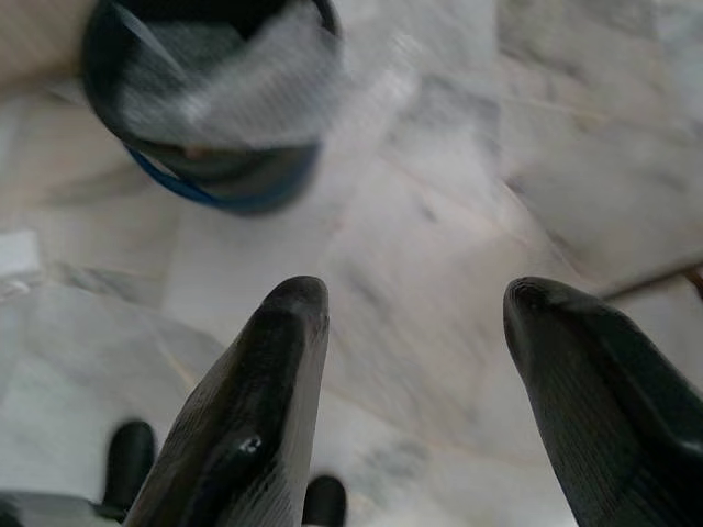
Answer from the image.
Query: i need the depth for the pale marble floor at column 441, row 198
Give it in meters. Number only.
Result: 0.761
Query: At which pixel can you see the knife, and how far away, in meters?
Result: Not visible.
Query: I'd like to know the distance between the spot at pixel column 171, row 279 and the spot at pixel column 59, row 460. Give it in meters. Number only.
Result: 0.296
Query: What's the distance to the spot at pixel column 237, row 70 from the camera position? Give it in meters. Number only.
Result: 0.465
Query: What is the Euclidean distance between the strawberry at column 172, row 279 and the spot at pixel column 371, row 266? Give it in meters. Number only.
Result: Not in frame.
